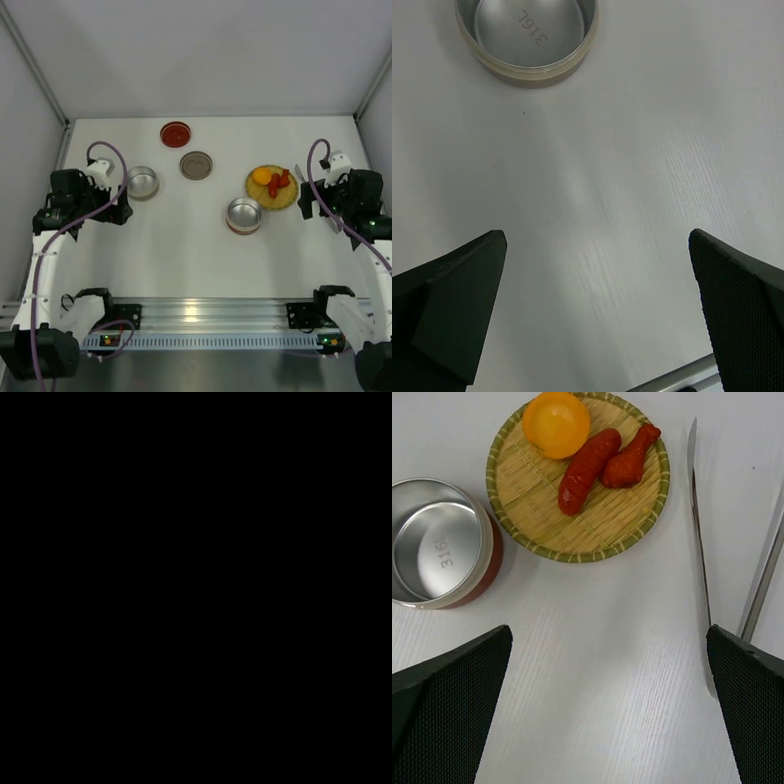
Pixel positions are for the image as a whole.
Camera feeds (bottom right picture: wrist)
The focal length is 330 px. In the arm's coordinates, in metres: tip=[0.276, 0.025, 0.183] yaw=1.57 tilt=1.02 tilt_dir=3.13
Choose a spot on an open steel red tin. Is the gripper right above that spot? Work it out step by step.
Open steel red tin: at (432, 547)
Where the gripper would land: (606, 633)
Gap right in the image ~ -0.171 m
Gap up in the image ~ 0.082 m
Image right, in the arm's axes = (cos(yaw), sin(yaw)) = (cos(1.57), sin(1.57)) = (0.001, 1.000)
Image up, in the arm's axes = (-sin(yaw), cos(yaw)) = (-1.000, 0.001)
Move = gap right * image right + gap up * image up = -0.171 * (0.001, 1.000) + 0.082 * (-1.000, 0.001) = (-0.082, -0.171) m
Target = tip + move = (0.276, 0.025) + (-0.082, -0.171) = (0.194, -0.146) m
Distance to move = sqrt((-0.082)**2 + (-0.171)**2) = 0.190 m
Lined up (within 0.02 m)? 0.190 >= 0.02, so no
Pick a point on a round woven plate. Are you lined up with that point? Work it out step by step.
Round woven plate: at (590, 528)
Where the gripper would land: (606, 633)
Gap right in the image ~ -0.016 m
Gap up in the image ~ 0.102 m
Image right, in the arm's axes = (cos(yaw), sin(yaw)) = (cos(1.57), sin(1.57)) = (0.001, 1.000)
Image up, in the arm's axes = (-sin(yaw), cos(yaw)) = (-1.000, 0.001)
Move = gap right * image right + gap up * image up = -0.016 * (0.001, 1.000) + 0.102 * (-1.000, 0.001) = (-0.102, -0.016) m
Target = tip + move = (0.276, 0.025) + (-0.102, -0.016) = (0.174, 0.009) m
Distance to move = sqrt((-0.102)**2 + (-0.016)**2) = 0.103 m
Lined up (within 0.02 m)? 0.103 >= 0.02, so no
